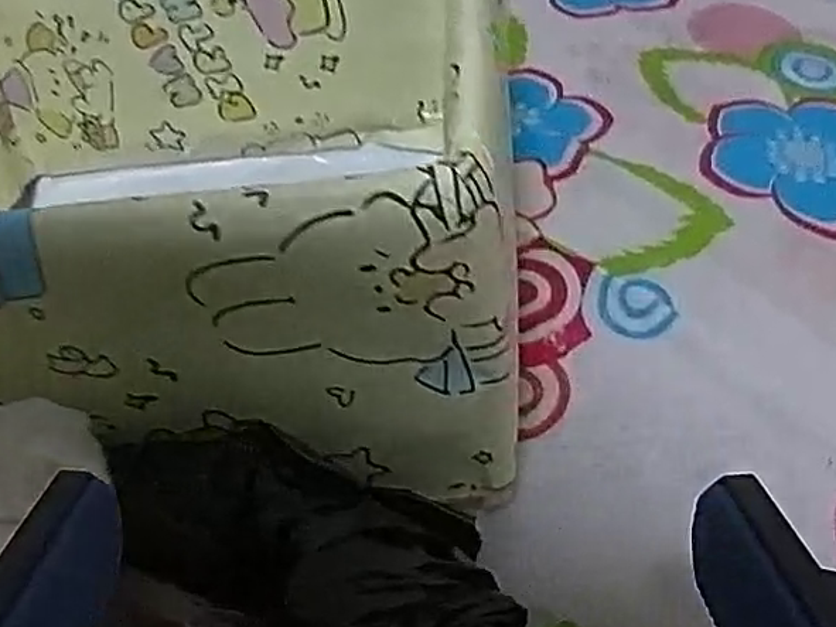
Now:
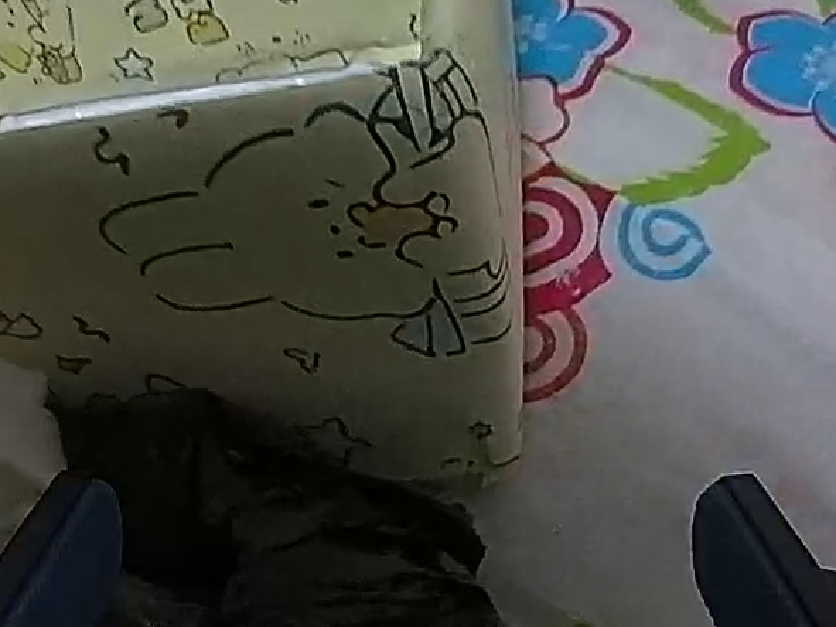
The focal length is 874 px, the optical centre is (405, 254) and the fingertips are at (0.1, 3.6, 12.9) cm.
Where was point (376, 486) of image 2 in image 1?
[399, 498]
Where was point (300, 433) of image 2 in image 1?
[331, 461]
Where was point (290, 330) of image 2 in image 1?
[333, 372]
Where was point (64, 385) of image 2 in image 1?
[128, 420]
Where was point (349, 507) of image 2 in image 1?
[378, 513]
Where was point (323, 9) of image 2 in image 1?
[341, 94]
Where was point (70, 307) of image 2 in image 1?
[145, 350]
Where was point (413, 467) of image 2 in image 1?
[426, 489]
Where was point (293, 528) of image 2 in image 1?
[337, 529]
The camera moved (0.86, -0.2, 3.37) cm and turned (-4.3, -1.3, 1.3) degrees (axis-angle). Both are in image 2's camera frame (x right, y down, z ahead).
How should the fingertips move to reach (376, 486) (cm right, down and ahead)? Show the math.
Same point in image 1: (399, 498)
Lens distortion: small
Corrected for the turn = (399, 498) rotated by (4.3, 1.3, -1.3) degrees = (423, 429)
Parallax in y = 429 - 486 = -57 px
Pixels from centre = 429 - 254 = 175 px
Depth = (focal length * move down - pixels from centre * move ahead) / parallax = (874 * (-0.2) - 175 * 3.37) / (-57) = (-174.8 - 589.75) / (-57) = -764.55 / (-57) = 13.4 cm
Right of the camera = (x - centre x) * depth / focal length = (376 - 405) * 13.4 / 874 = -0.4 cm
Down from the camera = (y - centre y) * depth / focal length = (486 - 254) * 13.4 / 874 = 3.6 cm
Offset = (right, down, depth) - fingertips = (-0.4, 3.6, 13.4) - (0.1, 3.6, 12.9) = (-0.5, 0.0, 0.5) cm
Would the fingertips close on that exact spot? yes
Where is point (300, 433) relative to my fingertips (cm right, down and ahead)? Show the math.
Same point in image 1: (331, 461)
Lens distortion: small
Corrected for the turn = (331, 461) rotated by (4.3, 1.3, -1.3) degrees = (356, 394)
Parallax in x = 356 - 300 = 56 px
Pixels from centre = 356 - 405 = -49 px
Depth = (focal length * move right - pixels from centre * move ahead) / parallax = (874 * 0.86 - (-49) * 3.37) / 56 = (751.64 - (-165.13)) / 56 = 916.77 / 56 = 16.4 cm
Right of the camera = (x - centre x) * depth / focal length = (300 - 405) * 16.4 / 874 = -2.0 cm
Down from the camera = (y - centre y) * depth / focal length = (433 - 254) * 16.4 / 874 = 3.4 cm
Offset = (right, down, depth) - fingertips = (-2.0, 3.4, 16.4) - (0.1, 3.6, 12.9) = (-2.1, -0.2, 3.5) cm
Would the fingertips close on that exact spot? no
